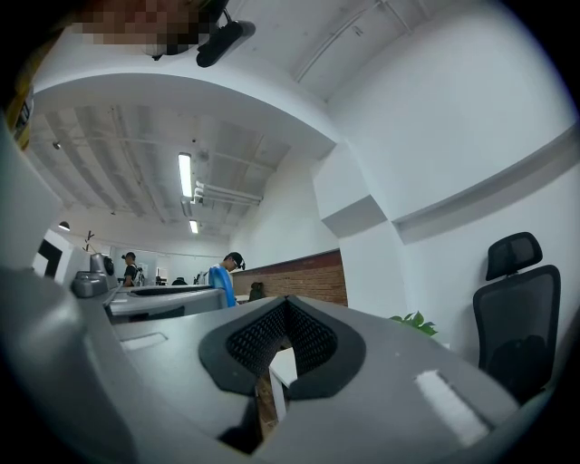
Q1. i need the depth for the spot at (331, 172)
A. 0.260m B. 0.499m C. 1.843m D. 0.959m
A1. D.

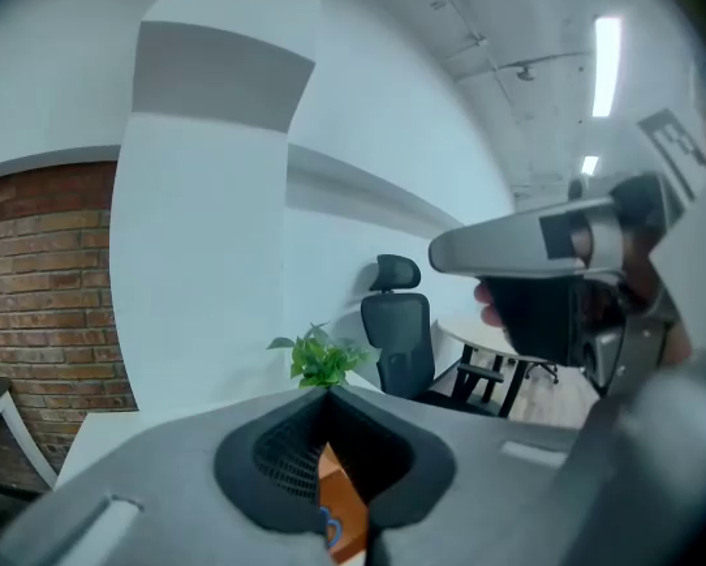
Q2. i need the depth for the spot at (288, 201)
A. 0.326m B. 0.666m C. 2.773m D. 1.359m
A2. B.

